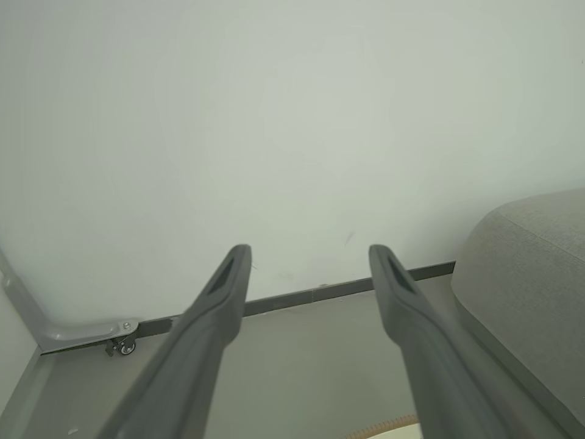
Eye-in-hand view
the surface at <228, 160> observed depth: 63.5 cm
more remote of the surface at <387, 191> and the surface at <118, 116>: The surface at <387, 191>
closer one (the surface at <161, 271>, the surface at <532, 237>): The surface at <532, 237>
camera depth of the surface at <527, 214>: 52.1 cm
